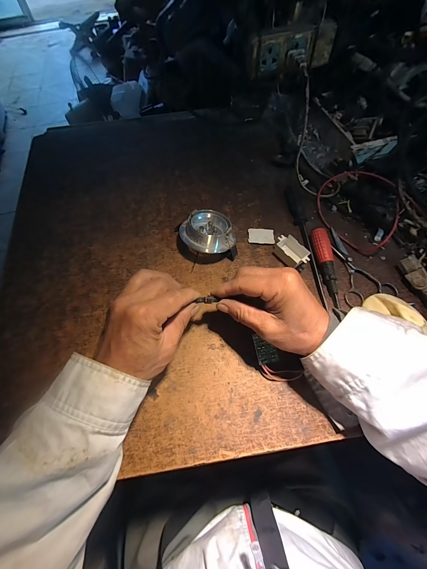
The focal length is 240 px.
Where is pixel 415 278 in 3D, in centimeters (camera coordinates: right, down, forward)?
(27.2, -0.9, 34.9)

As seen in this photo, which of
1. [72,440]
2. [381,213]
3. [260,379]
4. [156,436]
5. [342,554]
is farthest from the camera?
[342,554]

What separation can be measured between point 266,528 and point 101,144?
70.0cm

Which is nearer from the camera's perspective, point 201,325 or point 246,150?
point 201,325

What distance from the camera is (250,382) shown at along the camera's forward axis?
29.5 centimetres

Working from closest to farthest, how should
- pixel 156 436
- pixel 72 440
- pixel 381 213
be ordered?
pixel 72 440 < pixel 156 436 < pixel 381 213

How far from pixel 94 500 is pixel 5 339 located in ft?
0.729

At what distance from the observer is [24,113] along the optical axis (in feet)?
6.441

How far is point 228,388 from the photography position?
0.290 metres

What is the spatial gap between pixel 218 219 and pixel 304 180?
18.7 cm

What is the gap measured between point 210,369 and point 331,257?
22.8 centimetres

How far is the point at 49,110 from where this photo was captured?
2.029 metres

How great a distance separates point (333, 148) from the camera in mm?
461

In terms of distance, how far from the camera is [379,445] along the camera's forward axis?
26.8 centimetres

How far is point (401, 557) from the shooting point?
2.370 ft

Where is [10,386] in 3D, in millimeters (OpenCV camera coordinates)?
(-243, 121, 272)

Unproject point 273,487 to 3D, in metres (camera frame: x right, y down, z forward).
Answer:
(0.112, 0.385, 0.473)

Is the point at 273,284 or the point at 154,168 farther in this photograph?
the point at 154,168

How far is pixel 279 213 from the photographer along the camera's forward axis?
0.407 metres

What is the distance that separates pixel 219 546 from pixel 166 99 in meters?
2.182

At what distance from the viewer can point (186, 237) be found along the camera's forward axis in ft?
1.146

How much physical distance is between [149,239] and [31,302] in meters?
0.189

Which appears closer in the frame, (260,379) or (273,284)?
(273,284)
